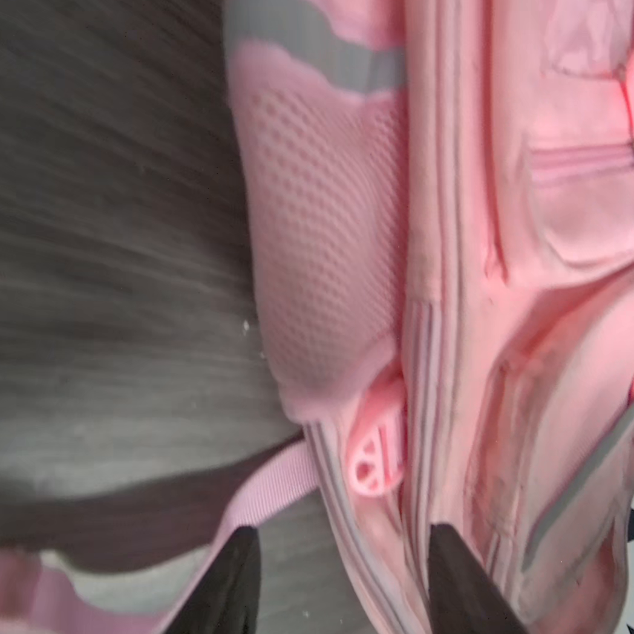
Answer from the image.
In the pointing direction, the distance still to close between the jaws and the loose pink strap @ x=28, y=591 is 0.6 centimetres.
The left/right displacement of the loose pink strap @ x=28, y=591 relative to the tool tip is 8.1 centimetres left.
Viewed through the wrist-mounted camera, the loose pink strap @ x=28, y=591 is displaced vertically from the gripper's boresight by 2.0 centimetres down.
